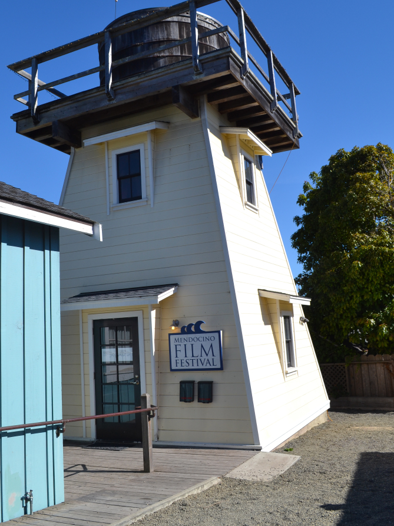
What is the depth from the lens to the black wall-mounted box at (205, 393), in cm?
818.8
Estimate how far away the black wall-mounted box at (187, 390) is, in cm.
832.0
